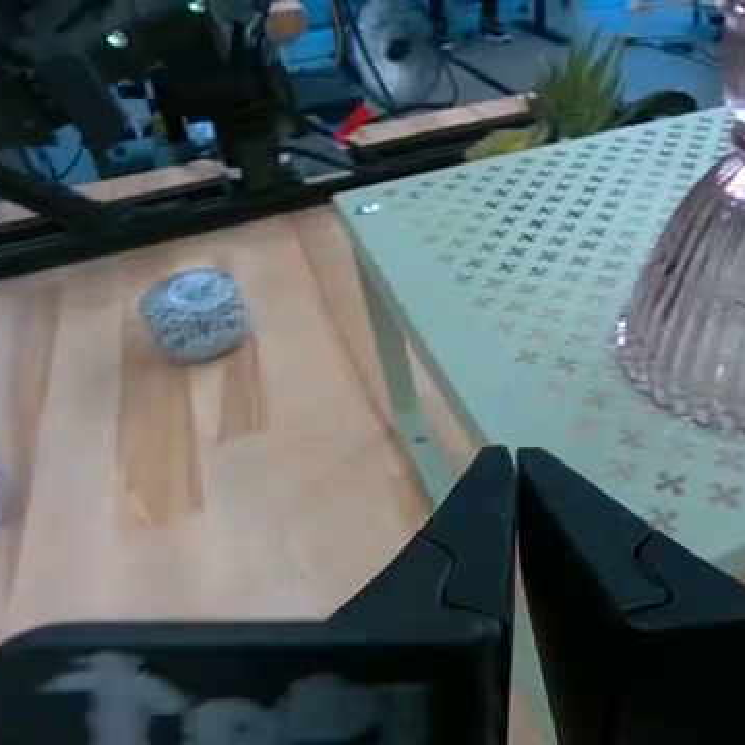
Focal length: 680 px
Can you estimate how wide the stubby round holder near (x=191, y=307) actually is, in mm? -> 58mm
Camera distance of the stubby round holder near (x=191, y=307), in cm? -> 41.5cm
